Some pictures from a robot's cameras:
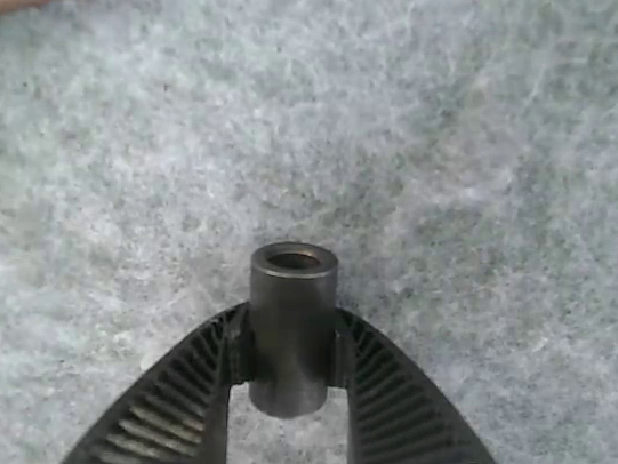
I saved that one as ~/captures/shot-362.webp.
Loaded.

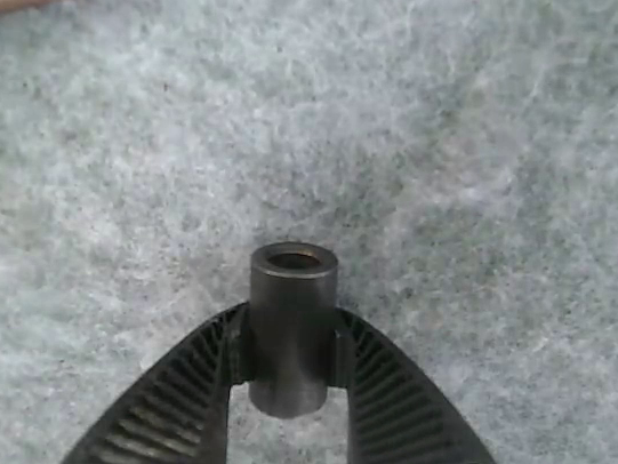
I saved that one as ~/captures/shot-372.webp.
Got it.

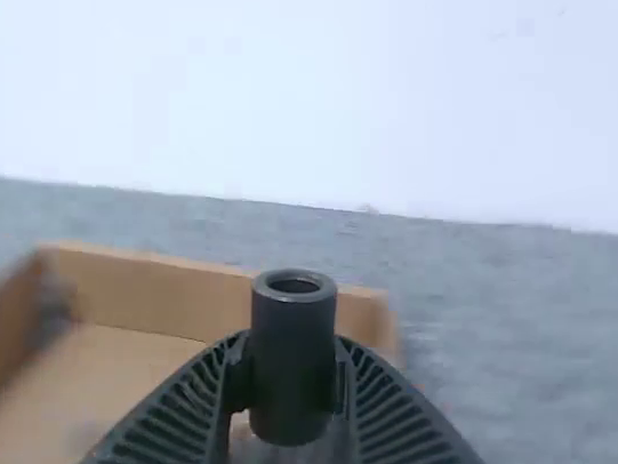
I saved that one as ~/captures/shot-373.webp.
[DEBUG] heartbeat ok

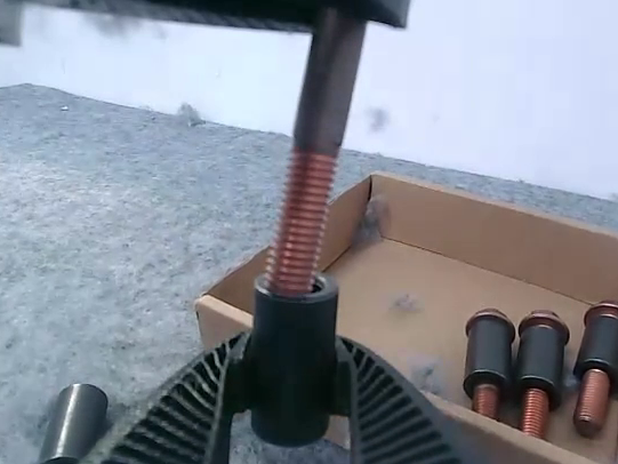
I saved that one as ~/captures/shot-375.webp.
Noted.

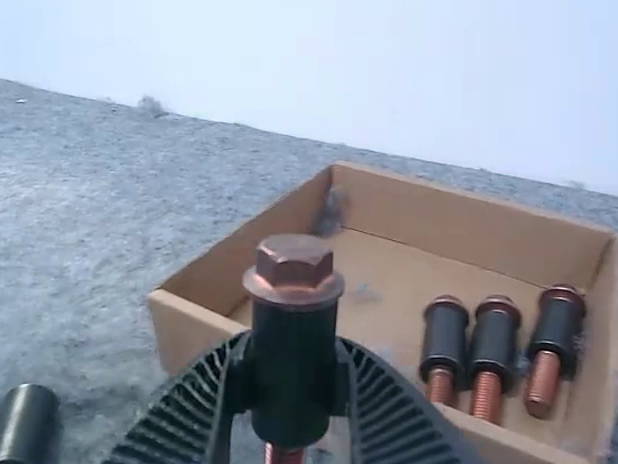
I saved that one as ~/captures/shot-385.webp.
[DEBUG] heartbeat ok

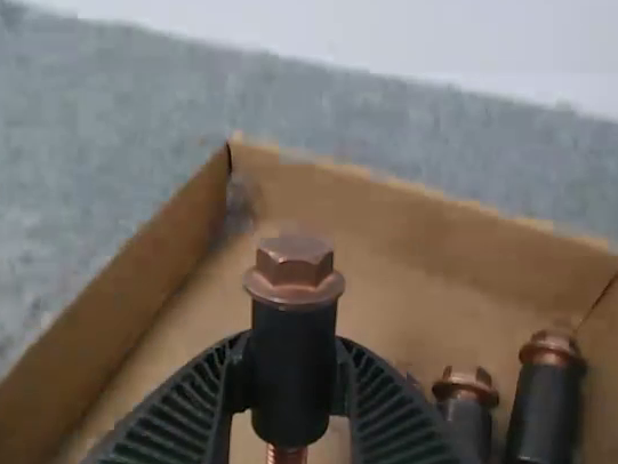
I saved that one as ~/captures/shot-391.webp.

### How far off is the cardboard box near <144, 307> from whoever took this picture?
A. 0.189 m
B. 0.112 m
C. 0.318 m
A

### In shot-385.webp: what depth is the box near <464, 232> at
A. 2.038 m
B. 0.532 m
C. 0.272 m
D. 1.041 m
C

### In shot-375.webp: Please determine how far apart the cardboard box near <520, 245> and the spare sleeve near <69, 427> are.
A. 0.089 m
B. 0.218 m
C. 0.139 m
B

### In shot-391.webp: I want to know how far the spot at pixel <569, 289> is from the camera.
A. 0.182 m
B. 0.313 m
A

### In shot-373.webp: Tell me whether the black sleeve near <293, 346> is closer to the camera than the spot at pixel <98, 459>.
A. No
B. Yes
A

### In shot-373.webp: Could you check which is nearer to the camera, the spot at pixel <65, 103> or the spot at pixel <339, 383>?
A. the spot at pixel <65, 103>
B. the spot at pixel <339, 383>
B

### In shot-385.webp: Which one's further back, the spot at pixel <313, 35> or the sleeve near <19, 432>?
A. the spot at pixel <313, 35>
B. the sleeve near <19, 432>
A

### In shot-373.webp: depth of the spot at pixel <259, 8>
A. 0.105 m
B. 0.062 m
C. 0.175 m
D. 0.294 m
D

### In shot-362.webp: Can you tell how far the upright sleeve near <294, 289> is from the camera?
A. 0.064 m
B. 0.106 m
B

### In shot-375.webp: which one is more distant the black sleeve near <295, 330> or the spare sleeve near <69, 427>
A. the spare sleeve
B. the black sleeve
A

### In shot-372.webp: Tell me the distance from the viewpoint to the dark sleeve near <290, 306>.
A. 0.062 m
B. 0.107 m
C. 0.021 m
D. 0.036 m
B

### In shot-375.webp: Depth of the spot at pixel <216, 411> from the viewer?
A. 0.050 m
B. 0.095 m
B

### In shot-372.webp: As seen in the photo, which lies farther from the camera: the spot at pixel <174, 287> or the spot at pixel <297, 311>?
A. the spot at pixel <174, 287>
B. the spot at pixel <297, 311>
A

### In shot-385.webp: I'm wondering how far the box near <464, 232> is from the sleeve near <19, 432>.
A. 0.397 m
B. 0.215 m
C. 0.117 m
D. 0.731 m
B

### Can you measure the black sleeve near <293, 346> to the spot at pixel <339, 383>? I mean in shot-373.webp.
0.014 m.

